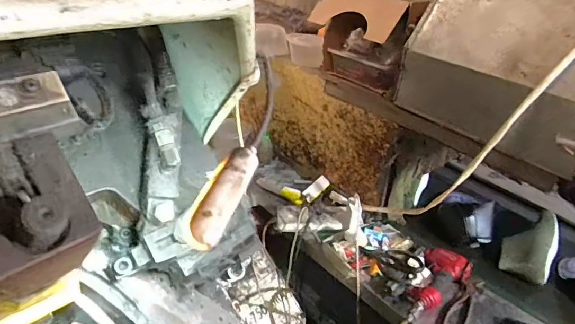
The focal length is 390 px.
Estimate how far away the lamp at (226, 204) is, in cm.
26.3
